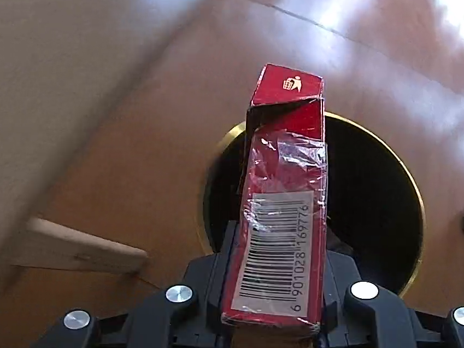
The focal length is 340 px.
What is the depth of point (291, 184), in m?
0.10
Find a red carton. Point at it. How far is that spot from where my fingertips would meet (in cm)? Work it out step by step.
Where the fingertips would meet: at (266, 232), depth ≈ 13.1 cm
Red carton: at (276, 266), depth ≈ 7.9 cm
Ahead = object depth − fingertip depth = 7.9 − 13.1 = -5.2 cm
Right of the fingertips ≈ 0.3 cm
Down from the fingertips ≈ -0.5 cm
Total distance = √(ahead² + right² + down²) = √((-5.2)² + 0.3² + (-0.5)²) = 5.2 cm
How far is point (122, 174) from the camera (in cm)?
56.5
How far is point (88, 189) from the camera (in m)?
0.54
